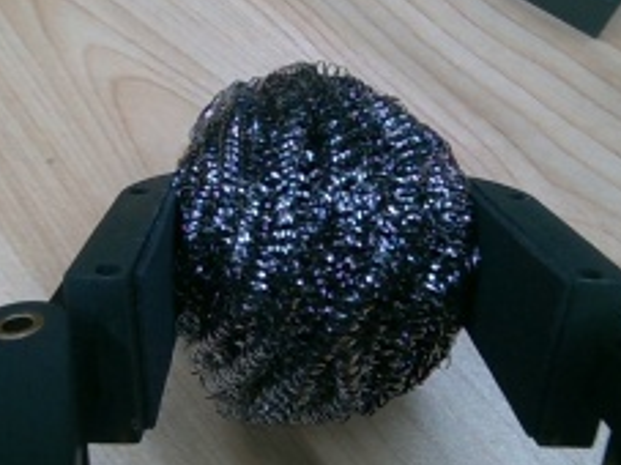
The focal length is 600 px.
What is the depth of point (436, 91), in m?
0.159
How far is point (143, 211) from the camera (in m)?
0.084
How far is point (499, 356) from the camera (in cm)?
8.4
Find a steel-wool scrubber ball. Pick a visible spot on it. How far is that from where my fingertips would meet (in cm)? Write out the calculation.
Where the fingertips would meet: at (319, 236), depth ≈ 11.2 cm
Steel-wool scrubber ball: at (326, 236), depth ≈ 7.8 cm
Ahead = object depth − fingertip depth = 7.8 − 11.2 = -3.4 cm
Right of the fingertips ≈ -0.2 cm
Down from the fingertips ≈ -0.2 cm
Total distance = √(ahead² + right² + down²) = √((-3.4)² + (-0.2)² + (-0.2)²) = 3.4 cm
